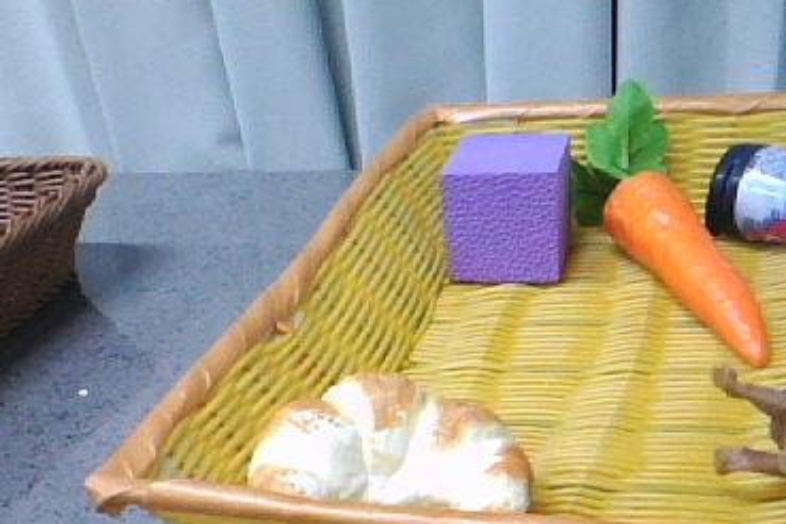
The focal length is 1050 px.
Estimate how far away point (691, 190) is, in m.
0.57
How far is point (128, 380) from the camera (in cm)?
54.2
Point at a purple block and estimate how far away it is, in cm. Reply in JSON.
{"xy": [505, 182], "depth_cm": 51.7}
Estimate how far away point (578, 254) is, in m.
0.57
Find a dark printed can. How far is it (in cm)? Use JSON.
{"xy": [774, 192], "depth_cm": 52.4}
